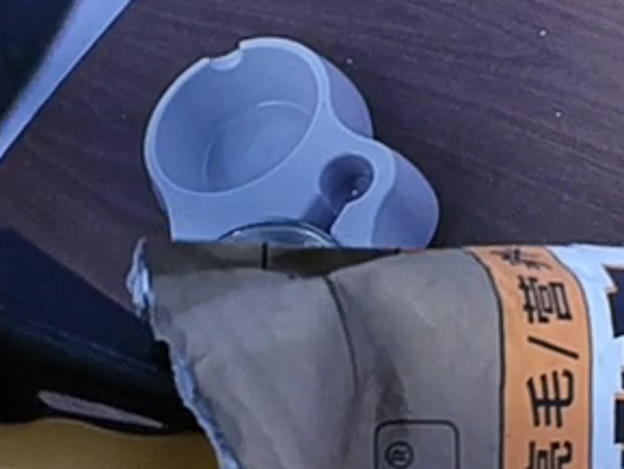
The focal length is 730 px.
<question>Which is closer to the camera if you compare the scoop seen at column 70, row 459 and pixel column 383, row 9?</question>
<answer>The scoop seen at column 70, row 459 is the nearer one.</answer>
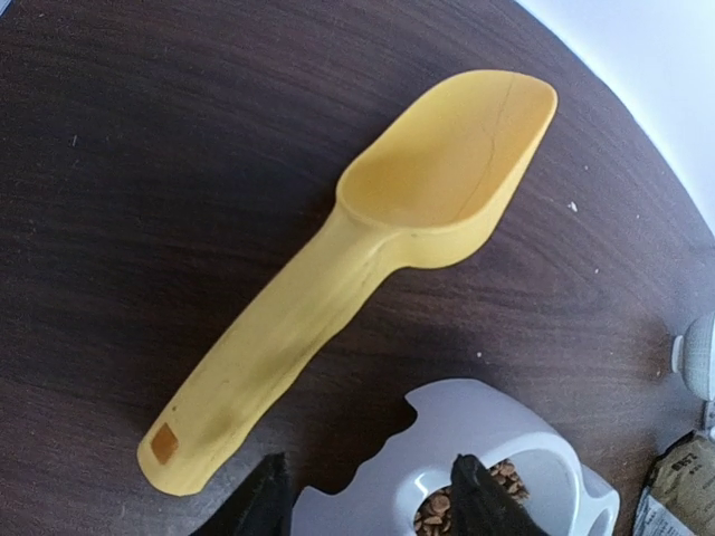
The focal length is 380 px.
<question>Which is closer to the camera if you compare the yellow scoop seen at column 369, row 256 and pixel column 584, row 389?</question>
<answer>The yellow scoop seen at column 369, row 256 is the nearer one.</answer>
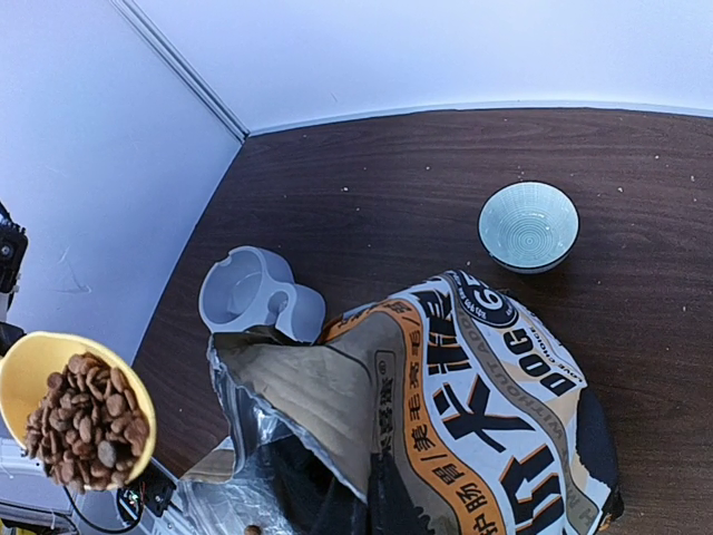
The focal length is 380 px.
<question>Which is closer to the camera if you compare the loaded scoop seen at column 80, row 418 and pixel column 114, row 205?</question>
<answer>The loaded scoop seen at column 80, row 418 is the nearer one.</answer>
